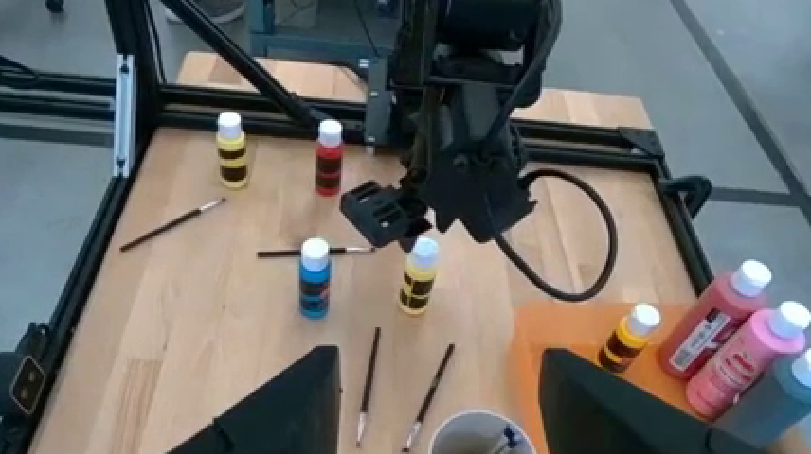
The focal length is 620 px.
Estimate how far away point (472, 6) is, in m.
0.387
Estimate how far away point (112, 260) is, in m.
0.700
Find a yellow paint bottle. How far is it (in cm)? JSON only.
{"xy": [230, 139], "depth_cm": 73.4}
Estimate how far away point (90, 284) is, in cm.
67.8
